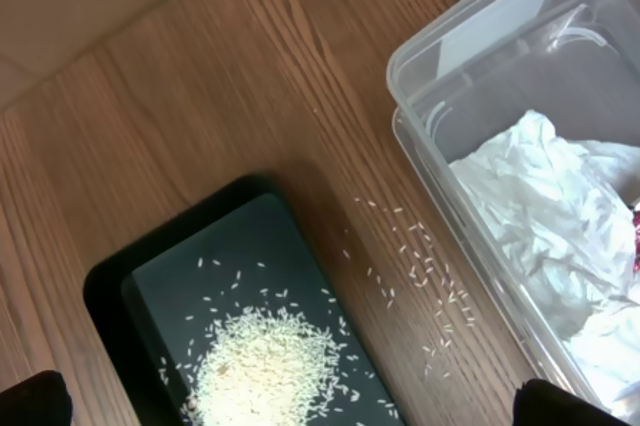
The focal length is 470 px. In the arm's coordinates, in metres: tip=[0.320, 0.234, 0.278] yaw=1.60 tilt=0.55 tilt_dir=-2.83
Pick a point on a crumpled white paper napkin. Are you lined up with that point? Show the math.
Crumpled white paper napkin: at (551, 218)
Going straight down, the gripper lands at: (354, 300)
Error right in the image ~ 0.127 m
Error up in the image ~ 0.058 m
Image right, in the arm's axes = (cos(yaw), sin(yaw)) = (cos(1.60), sin(1.60)) = (-0.029, 1.000)
Image up, in the arm's axes = (-sin(yaw), cos(yaw)) = (-1.000, -0.029)
Move = error right * image right + error up * image up = 0.127 * (-0.029, 1.000) + 0.058 * (-1.000, -0.029) = (-0.062, 0.125) m
Target = tip + move = (0.320, 0.234) + (-0.062, 0.125) = (0.258, 0.359) m
Distance to move = sqrt((-0.062)**2 + 0.125**2) = 0.140 m
Lined up (within 0.02 m)? 0.140 >= 0.02, so no
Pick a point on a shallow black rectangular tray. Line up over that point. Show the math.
Shallow black rectangular tray: at (122, 281)
Going straight down, the gripper lands at: (354, 300)
Error right in the image ~ -0.204 m
Error up in the image ~ 0.013 m
Image right, in the arm's axes = (cos(yaw), sin(yaw)) = (cos(1.60), sin(1.60)) = (-0.029, 1.000)
Image up, in the arm's axes = (-sin(yaw), cos(yaw)) = (-1.000, -0.029)
Move = error right * image right + error up * image up = -0.204 * (-0.029, 1.000) + 0.013 * (-1.000, -0.029) = (-0.007, -0.204) m
Target = tip + move = (0.320, 0.234) + (-0.007, -0.204) = (0.313, 0.030) m
Distance to move = sqrt((-0.007)**2 + (-0.204)**2) = 0.204 m
Lined up before the move (within 0.02 m)? 0.204 >= 0.02, so no
